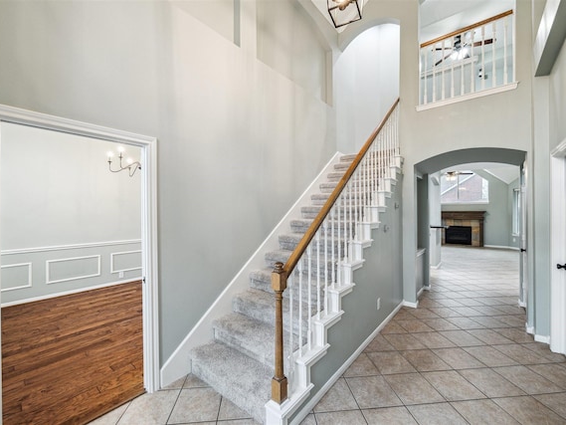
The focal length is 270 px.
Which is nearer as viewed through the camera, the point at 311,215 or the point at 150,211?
the point at 150,211

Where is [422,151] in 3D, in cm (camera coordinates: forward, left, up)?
(397, -203, 89)

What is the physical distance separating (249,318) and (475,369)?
2.19 metres

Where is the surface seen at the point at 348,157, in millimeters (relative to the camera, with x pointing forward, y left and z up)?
(4781, -1158, 968)

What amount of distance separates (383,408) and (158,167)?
262 cm

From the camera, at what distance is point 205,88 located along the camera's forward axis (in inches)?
106

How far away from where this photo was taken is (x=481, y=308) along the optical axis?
164 inches

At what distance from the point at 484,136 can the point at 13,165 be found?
6.77 metres

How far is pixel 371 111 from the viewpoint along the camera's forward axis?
20.3 ft

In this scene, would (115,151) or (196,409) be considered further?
(115,151)

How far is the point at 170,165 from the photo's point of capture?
7.83 ft

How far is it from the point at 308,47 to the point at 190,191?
11.5 ft

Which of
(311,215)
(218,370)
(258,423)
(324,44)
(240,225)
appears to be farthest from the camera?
(324,44)

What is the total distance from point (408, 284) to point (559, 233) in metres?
1.86

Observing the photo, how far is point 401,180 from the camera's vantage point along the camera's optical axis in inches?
159

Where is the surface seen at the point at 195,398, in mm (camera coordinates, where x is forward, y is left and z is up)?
(2159, 704, -1494)

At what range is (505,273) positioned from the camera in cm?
656

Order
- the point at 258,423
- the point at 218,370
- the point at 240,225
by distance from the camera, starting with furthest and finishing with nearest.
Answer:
the point at 240,225, the point at 218,370, the point at 258,423

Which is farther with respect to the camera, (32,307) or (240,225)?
(32,307)

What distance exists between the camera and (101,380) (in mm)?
2333

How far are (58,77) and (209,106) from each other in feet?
4.05

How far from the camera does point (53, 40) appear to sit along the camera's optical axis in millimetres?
1734

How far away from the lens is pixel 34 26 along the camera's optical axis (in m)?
1.67
